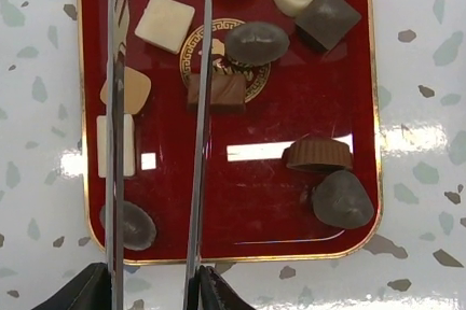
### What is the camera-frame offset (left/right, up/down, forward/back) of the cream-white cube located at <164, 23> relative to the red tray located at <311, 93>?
left: 3.5 in / up: 1.5 in / back: 0.4 in

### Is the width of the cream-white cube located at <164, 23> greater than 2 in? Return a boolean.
false

